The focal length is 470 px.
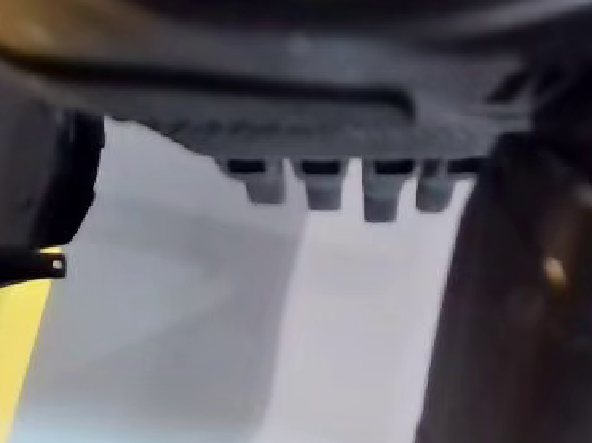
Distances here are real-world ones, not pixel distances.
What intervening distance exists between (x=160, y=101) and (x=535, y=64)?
0.147 feet

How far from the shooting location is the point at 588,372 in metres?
0.044

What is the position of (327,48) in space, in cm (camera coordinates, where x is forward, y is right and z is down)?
(5.0, 0.3, -1.7)

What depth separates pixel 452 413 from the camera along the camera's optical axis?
0.201 feet

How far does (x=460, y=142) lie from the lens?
0.217ft

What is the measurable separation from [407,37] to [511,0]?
0.40 inches

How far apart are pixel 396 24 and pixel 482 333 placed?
36 mm

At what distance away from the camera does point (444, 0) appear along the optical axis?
1.82 inches

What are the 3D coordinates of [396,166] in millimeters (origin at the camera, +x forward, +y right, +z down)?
(102, 22, -12)

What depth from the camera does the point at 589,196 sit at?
0.138 ft

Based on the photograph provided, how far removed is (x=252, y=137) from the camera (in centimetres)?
7.5

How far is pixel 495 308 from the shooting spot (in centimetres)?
5.2

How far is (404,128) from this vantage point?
0.063 meters

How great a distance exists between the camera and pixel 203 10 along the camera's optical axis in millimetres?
47

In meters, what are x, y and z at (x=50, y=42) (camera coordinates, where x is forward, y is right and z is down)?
(0.056, -0.026, -0.019)

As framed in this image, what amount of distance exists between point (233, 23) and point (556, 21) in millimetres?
32
